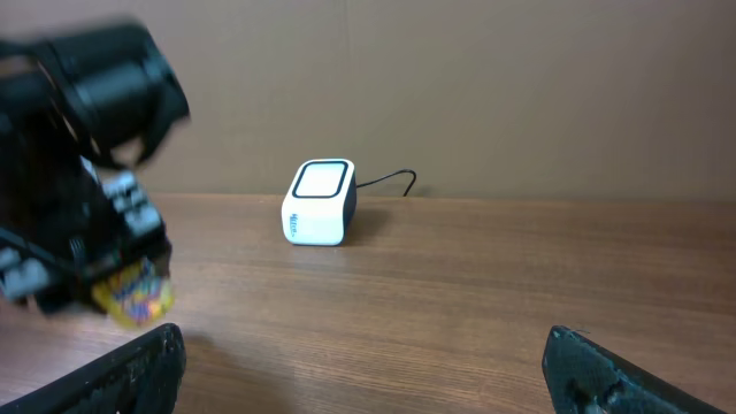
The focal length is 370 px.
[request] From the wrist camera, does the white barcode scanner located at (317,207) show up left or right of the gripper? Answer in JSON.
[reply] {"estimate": "left"}
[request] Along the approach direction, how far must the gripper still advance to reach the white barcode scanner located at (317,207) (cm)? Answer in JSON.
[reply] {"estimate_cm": 38.6}
